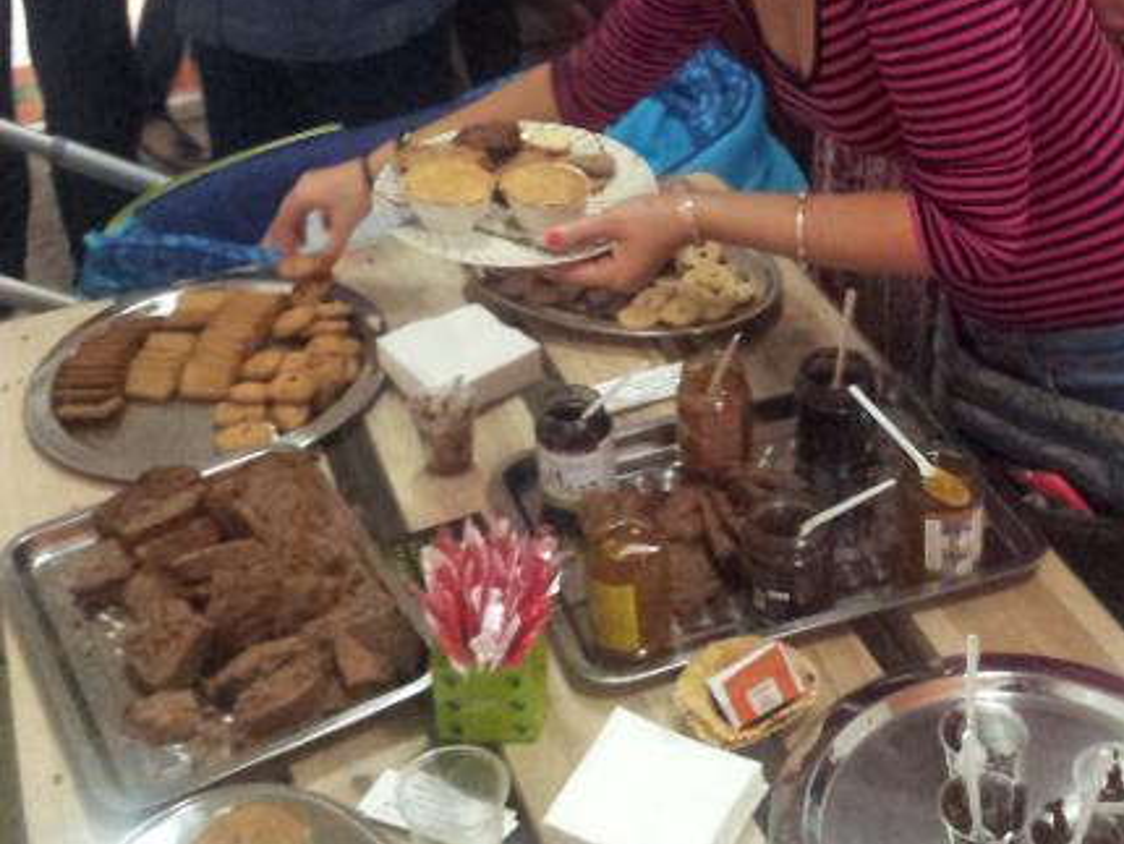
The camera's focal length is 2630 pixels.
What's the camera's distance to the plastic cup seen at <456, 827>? 179.3 centimeters.
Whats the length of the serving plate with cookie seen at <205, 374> 32.1 centimeters.
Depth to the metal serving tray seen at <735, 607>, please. 201.3 centimeters.
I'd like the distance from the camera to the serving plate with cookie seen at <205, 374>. 232.7 centimeters.
